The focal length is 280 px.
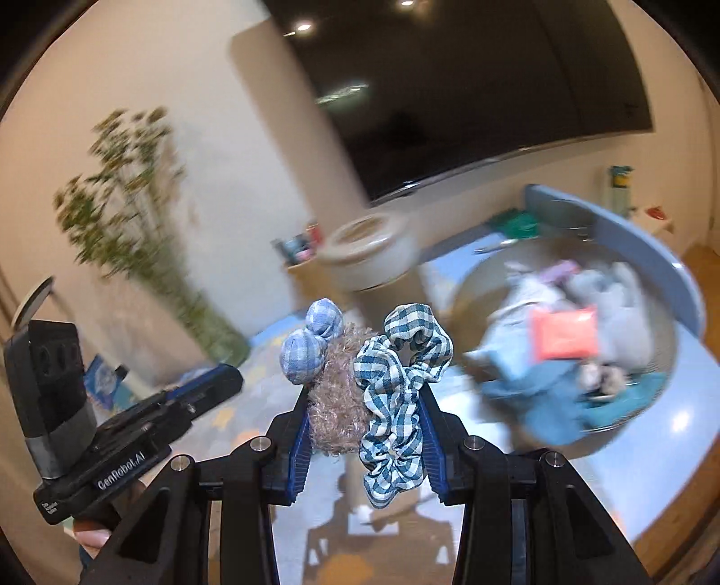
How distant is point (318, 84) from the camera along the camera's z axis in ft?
0.905

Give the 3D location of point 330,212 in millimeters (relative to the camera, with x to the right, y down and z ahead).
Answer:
(-56, -189, 482)

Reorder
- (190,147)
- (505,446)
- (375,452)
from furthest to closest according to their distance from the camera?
(190,147), (505,446), (375,452)

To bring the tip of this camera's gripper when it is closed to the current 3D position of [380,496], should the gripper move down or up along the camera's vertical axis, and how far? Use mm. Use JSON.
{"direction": "down", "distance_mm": 39}

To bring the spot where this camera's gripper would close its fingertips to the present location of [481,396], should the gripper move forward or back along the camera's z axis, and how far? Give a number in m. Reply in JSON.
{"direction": "forward", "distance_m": 0.083}

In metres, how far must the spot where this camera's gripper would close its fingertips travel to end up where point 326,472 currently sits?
0.204

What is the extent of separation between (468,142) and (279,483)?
1.515 ft

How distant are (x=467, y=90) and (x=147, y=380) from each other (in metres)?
0.951

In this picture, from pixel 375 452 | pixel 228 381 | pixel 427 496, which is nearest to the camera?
pixel 375 452

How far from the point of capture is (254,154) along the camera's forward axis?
0.393 m

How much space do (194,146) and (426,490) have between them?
0.594 meters

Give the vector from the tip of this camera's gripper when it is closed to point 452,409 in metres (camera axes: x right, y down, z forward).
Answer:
(0.075, 0.042, 0.087)

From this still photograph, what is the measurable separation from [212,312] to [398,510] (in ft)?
1.540

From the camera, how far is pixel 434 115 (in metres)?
0.319

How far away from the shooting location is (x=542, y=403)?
17.0 centimetres

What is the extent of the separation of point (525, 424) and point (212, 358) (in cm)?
56.2

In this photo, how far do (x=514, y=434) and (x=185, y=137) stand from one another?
0.611 m

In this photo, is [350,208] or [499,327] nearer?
[499,327]

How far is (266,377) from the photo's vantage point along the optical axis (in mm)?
444

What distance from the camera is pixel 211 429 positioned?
0.399 metres

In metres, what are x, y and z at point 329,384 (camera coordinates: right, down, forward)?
(-0.012, 0.026, 0.105)

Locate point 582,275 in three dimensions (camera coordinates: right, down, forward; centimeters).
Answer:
(23.9, -4.4, 22.8)

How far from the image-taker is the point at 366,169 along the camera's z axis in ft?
1.169

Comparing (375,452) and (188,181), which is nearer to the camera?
(375,452)

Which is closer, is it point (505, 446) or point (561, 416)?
point (561, 416)

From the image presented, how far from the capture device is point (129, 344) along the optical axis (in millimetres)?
535

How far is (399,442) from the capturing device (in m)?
0.100
